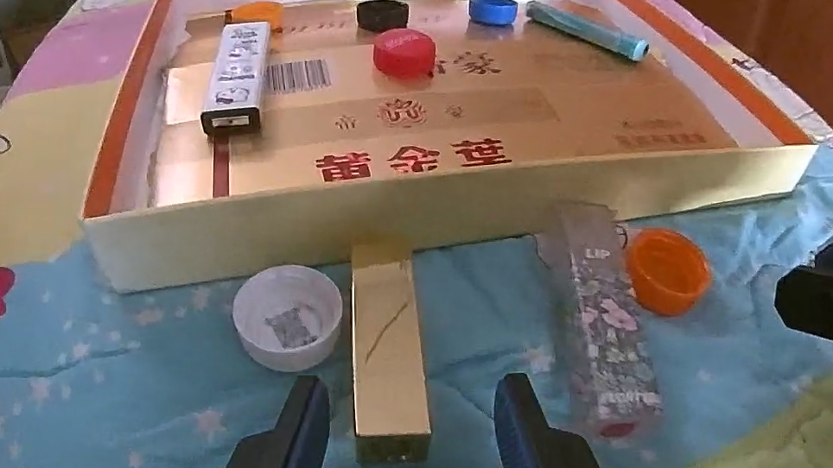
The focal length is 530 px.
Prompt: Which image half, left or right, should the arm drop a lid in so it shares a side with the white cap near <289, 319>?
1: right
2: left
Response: 2

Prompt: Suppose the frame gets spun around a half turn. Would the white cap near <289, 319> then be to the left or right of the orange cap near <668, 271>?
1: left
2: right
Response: 2

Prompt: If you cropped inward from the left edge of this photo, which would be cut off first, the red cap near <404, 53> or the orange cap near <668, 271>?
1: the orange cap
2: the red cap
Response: 2

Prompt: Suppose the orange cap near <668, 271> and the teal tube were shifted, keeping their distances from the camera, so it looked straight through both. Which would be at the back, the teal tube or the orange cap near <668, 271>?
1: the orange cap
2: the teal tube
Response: 2

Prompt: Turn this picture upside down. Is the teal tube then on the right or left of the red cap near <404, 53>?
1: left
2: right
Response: 1

